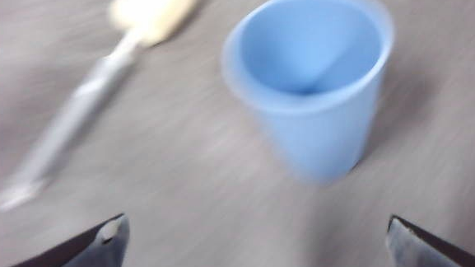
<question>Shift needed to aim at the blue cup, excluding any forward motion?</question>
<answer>Right: 3.0 centimeters / up: 4.3 centimeters</answer>
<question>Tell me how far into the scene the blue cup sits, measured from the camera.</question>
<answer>23.7 centimeters</answer>
